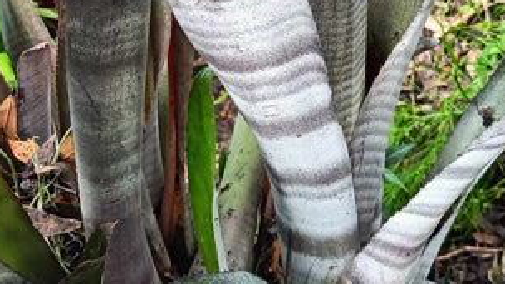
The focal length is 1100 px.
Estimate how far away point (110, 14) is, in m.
0.765
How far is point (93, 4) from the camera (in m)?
0.761
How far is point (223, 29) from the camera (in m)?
0.725
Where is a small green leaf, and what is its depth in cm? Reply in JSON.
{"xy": [203, 166], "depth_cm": 91.7}
